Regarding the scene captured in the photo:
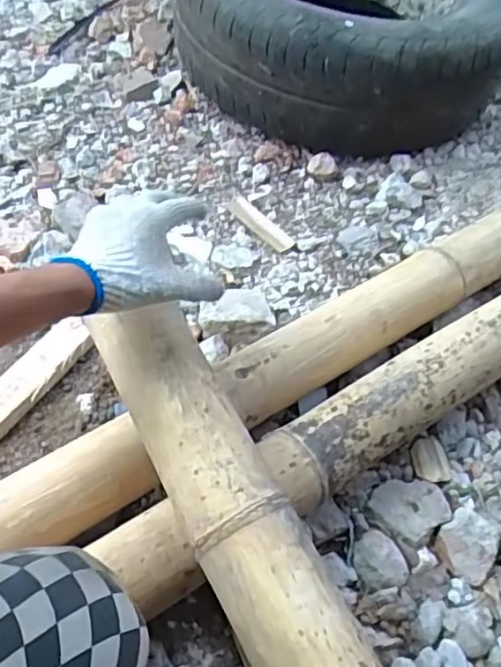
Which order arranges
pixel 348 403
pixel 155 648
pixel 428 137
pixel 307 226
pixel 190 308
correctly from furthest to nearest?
pixel 428 137 > pixel 307 226 > pixel 190 308 > pixel 348 403 > pixel 155 648

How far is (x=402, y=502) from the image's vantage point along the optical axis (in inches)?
30.28

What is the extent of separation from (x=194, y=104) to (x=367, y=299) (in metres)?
0.58

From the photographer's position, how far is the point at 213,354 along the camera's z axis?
0.82 meters

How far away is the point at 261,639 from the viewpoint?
48.7cm

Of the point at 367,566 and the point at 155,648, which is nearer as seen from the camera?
the point at 155,648

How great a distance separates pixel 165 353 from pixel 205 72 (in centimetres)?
73.9

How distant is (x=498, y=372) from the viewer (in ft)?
2.66

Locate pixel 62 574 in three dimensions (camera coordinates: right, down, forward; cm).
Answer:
(-11.2, 14.4, 36.7)

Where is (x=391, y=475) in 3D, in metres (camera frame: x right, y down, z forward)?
(0.171, 0.175, 0.793)

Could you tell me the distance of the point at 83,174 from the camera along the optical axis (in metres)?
1.03

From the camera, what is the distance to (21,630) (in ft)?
1.10

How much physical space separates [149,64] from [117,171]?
30.3 cm

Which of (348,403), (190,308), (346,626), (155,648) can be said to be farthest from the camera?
(190,308)

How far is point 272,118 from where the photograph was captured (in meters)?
1.11

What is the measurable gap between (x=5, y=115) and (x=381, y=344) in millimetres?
757

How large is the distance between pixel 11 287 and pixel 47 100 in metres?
0.78

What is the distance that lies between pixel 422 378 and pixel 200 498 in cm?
33.4

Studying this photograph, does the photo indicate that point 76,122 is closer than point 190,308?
No

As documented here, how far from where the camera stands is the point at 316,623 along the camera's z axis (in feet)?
1.59

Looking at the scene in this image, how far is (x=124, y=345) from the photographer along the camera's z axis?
0.59 meters

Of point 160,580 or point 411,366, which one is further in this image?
point 411,366

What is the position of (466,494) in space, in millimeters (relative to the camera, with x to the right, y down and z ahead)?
(261, 197, 794)
